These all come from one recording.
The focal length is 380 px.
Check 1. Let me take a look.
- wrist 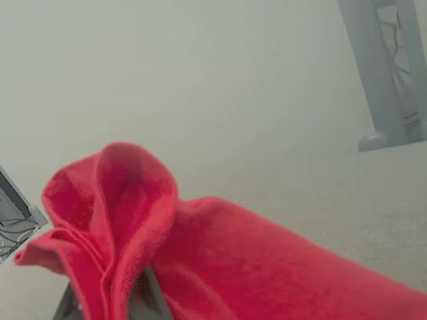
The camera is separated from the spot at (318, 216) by 32.6 cm.
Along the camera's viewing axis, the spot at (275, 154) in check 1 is 74.3 cm out.
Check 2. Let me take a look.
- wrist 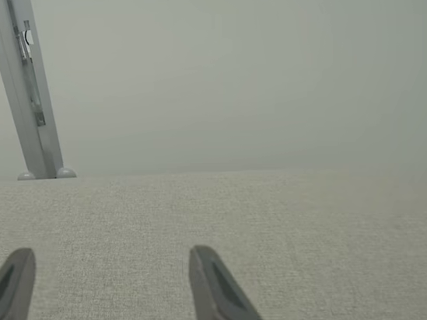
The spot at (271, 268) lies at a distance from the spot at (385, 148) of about 53.6 cm.
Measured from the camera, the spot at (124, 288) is 25.4 cm away.
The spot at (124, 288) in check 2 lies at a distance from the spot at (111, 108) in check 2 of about 48.8 cm.
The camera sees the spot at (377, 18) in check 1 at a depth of 59.4 cm.
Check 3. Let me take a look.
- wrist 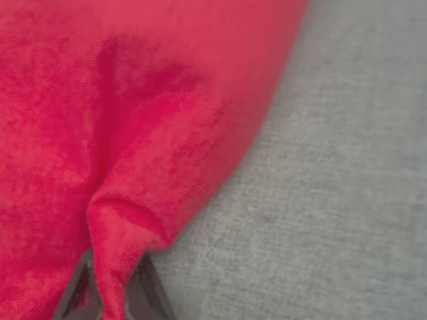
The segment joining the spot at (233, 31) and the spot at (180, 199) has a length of 4.3 cm.
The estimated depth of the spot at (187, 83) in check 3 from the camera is 9.9 cm.
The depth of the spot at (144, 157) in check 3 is 9.4 cm.
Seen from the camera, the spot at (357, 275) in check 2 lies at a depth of 28.9 cm.
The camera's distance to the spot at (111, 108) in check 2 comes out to 68.9 cm.
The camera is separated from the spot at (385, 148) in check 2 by 75.7 cm.
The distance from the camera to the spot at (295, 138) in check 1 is 71.8 cm.
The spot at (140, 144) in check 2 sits 72.1 cm from the camera.
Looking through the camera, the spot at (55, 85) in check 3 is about 10.2 cm away.
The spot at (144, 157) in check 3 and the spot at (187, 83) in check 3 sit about 2.1 cm from each other.
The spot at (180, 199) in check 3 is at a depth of 9.5 cm.
